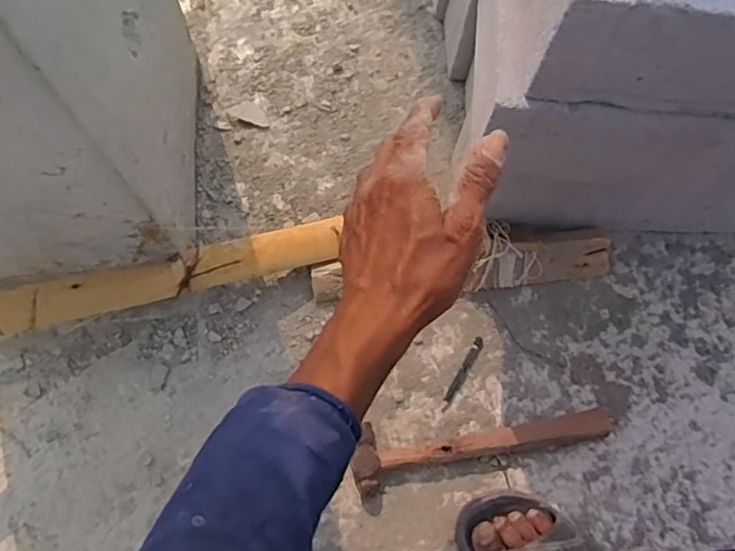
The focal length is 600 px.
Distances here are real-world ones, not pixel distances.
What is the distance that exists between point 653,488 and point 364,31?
677mm

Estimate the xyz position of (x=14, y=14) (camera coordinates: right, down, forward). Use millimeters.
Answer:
(-184, -136, 312)

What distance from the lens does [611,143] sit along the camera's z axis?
0.475 meters

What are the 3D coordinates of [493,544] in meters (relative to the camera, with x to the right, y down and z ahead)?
(0.127, 0.273, 0.602)

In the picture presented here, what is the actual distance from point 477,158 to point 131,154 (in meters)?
0.291

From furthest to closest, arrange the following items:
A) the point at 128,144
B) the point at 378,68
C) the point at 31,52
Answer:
the point at 378,68 → the point at 128,144 → the point at 31,52

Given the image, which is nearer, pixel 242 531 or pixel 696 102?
pixel 242 531

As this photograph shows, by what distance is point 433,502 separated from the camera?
2.106 feet

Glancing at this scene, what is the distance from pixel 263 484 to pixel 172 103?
0.481 metres

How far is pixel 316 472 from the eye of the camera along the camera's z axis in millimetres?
271

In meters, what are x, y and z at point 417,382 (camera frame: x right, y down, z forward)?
(0.057, 0.123, 0.679)

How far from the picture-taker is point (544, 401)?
2.224 feet

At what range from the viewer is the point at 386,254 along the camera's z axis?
0.326 m

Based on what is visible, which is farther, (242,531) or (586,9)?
(586,9)

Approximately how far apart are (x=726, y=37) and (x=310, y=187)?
1.581 feet

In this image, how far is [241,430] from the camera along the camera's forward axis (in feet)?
0.926

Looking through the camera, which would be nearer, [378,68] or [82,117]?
[82,117]

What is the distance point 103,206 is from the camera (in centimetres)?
50.7

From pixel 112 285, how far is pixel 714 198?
0.650m

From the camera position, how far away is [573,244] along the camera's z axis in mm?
700

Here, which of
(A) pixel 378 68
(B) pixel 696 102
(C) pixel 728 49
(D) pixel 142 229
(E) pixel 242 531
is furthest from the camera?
(A) pixel 378 68

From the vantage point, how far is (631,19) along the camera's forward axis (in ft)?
1.167

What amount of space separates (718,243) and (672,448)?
270 mm
